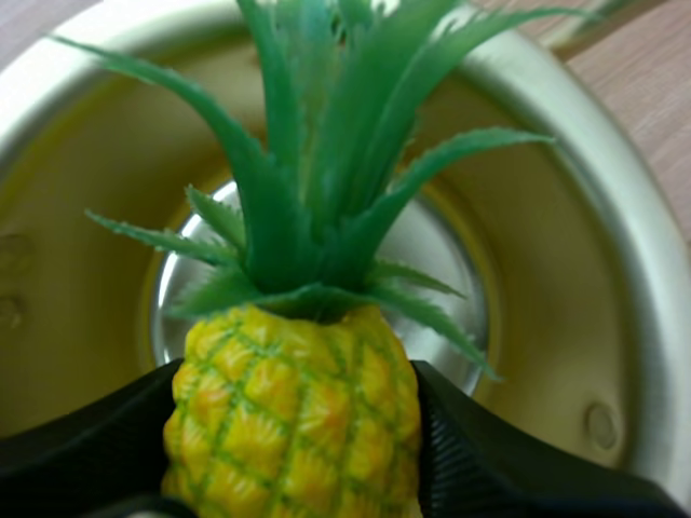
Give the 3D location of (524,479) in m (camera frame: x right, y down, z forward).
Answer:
(0.025, 0.031, 0.059)

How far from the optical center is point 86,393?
131 millimetres

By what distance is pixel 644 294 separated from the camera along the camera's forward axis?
0.251 feet

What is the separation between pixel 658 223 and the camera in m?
0.075

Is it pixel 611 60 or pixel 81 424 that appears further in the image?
pixel 611 60

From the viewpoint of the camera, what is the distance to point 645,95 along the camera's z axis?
5.54 inches

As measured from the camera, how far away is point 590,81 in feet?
0.464

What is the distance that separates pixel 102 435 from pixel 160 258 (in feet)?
0.282

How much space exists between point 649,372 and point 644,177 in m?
0.036

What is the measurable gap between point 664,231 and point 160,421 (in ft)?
0.354

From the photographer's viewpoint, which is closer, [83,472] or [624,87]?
[83,472]

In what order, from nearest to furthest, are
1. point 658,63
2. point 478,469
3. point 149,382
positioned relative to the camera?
1. point 478,469
2. point 149,382
3. point 658,63

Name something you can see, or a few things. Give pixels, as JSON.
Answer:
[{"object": "pineapple", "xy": [296, 421]}]

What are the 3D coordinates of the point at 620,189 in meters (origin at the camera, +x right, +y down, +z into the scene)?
(0.050, -0.014, 0.076)

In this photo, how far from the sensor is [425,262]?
14.5 cm

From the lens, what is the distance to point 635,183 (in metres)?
0.076

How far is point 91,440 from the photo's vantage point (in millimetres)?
73

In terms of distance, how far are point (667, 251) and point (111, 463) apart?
109mm
